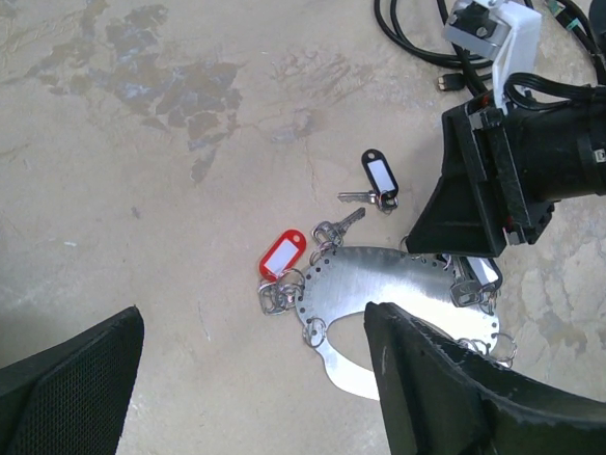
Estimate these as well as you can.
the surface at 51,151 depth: 35 cm
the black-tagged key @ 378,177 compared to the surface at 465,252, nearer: the surface at 465,252
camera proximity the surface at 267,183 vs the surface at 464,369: the surface at 464,369
